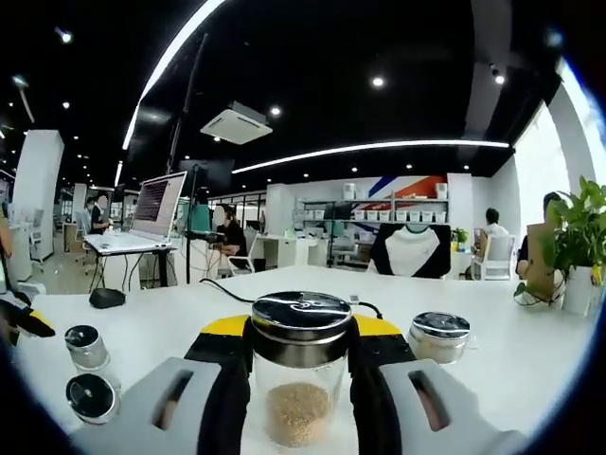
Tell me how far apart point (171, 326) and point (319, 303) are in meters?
0.327

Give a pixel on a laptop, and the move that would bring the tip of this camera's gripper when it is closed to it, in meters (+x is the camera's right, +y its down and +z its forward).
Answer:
[156,204], offset (-0.530, -0.138, 0.453)

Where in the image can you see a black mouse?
(107, 298)

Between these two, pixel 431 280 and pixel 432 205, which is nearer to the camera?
pixel 431 280

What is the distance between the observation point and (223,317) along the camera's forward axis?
0.362 m

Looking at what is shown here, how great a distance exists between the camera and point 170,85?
1977 mm

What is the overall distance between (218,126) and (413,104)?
122.51 inches

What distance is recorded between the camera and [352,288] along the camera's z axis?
2.089 ft

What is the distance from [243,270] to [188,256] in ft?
2.745

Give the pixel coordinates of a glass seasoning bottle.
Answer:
[299, 403]

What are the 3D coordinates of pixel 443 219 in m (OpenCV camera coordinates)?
(3.226, -0.177, 3.692)

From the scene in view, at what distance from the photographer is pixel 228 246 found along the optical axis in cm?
226.8

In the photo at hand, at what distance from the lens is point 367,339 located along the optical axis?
7.7 centimetres

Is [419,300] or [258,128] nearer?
[419,300]

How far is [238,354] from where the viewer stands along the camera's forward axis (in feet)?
0.213

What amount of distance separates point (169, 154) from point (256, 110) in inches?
117.39

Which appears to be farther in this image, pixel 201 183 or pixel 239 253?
pixel 239 253

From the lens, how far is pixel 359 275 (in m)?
0.843

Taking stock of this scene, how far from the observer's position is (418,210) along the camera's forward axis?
413.3cm

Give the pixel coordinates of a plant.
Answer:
(573, 237)

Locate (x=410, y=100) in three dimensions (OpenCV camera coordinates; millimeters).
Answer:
(1679, -1938, 2275)
